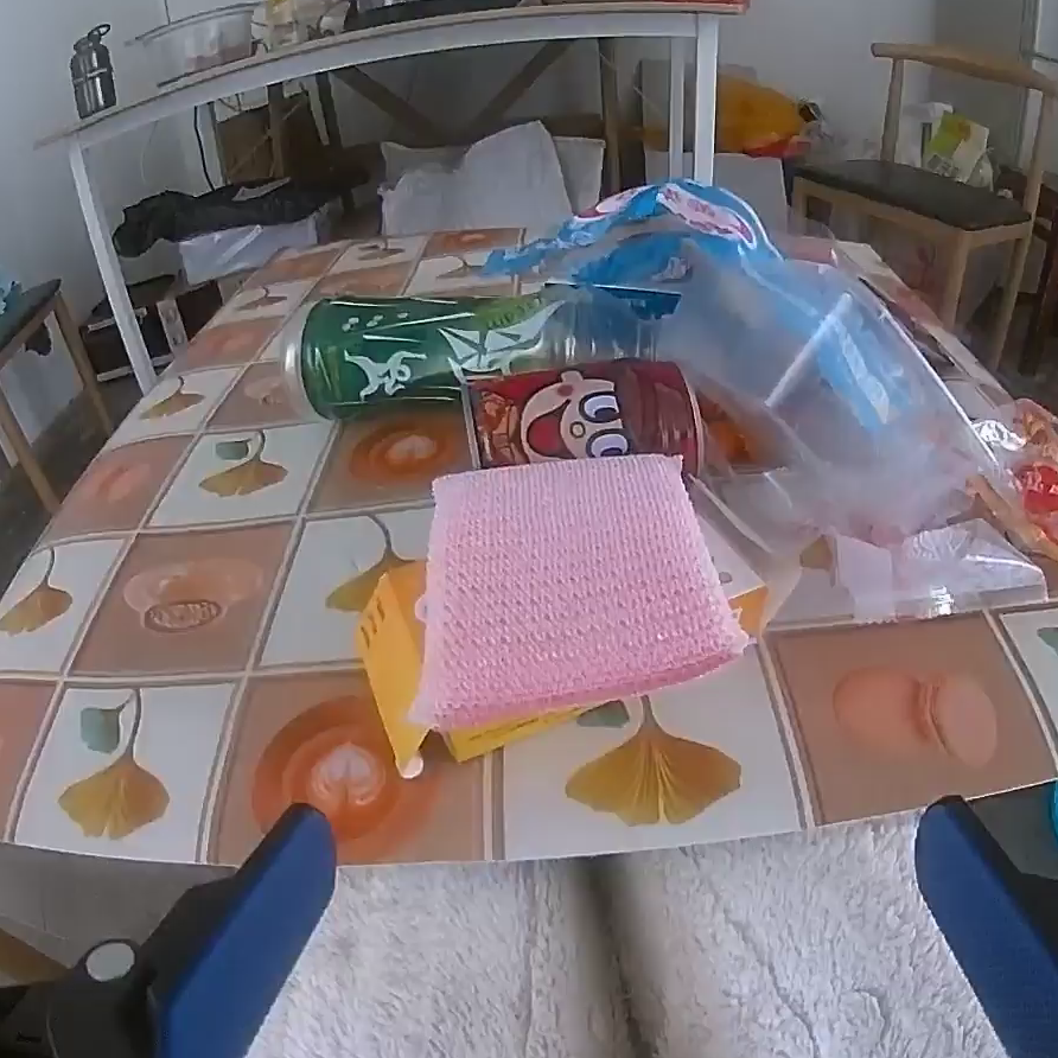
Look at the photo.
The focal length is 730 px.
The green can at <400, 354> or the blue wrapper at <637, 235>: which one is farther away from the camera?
The green can

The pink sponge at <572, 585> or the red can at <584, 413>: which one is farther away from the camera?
The red can

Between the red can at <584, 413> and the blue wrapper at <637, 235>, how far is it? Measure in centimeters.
7cm

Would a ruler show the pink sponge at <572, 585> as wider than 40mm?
Yes

